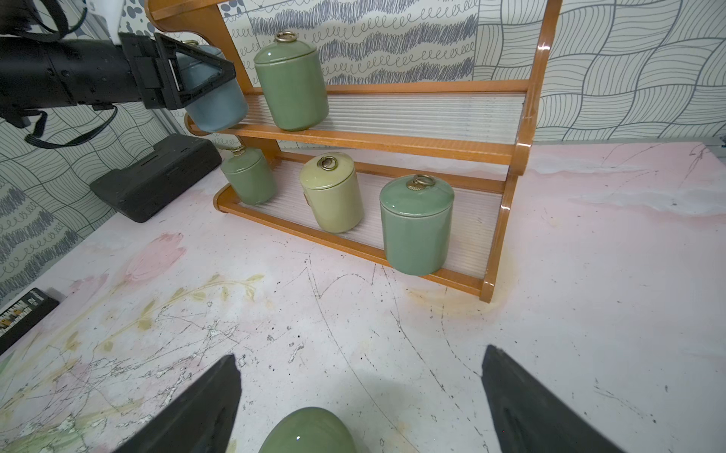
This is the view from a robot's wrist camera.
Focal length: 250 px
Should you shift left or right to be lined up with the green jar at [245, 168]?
Easy: left.
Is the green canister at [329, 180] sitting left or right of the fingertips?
Left, as far as I can tell.
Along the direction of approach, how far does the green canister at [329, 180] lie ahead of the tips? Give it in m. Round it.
Roughly 0.26 m ahead of the tips.
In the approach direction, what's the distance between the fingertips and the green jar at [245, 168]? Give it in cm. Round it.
About 36 cm along the axis.
